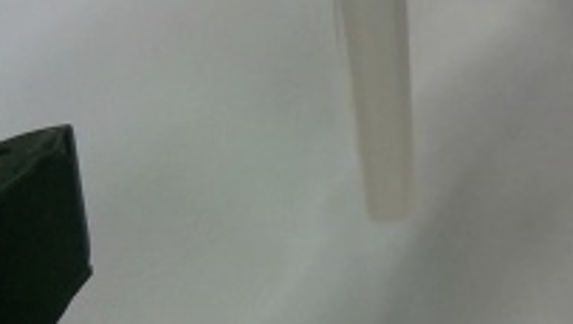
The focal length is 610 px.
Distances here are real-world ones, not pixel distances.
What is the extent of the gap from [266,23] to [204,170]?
75mm

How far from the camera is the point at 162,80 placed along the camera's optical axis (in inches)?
9.72

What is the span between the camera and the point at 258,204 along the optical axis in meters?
0.211

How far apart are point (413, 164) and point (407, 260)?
0.114ft

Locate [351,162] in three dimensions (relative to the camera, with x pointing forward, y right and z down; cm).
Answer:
(21.6, 2.3, 0.0)

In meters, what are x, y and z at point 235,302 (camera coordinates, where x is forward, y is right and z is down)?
(0.193, -0.015, 0.042)

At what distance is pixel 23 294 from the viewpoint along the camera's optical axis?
79 mm

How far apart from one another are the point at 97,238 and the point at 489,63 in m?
0.157

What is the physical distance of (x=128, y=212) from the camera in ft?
0.704

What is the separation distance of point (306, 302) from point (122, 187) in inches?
3.06

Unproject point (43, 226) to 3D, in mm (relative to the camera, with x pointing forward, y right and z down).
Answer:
(83, -31, 8)

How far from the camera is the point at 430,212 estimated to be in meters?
0.202

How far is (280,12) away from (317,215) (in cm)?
10.0

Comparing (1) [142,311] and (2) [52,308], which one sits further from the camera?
(1) [142,311]

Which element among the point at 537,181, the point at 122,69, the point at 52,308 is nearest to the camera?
the point at 52,308

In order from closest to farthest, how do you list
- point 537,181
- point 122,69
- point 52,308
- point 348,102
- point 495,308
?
point 52,308
point 495,308
point 537,181
point 348,102
point 122,69

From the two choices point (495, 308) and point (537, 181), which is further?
point (537, 181)

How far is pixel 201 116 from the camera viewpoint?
9.23 inches

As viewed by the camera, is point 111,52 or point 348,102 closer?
point 348,102

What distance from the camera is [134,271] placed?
0.663 ft

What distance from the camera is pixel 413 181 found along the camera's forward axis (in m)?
0.206

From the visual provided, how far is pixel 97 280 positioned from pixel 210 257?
0.036 m

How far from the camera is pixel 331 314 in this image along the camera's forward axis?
0.614ft
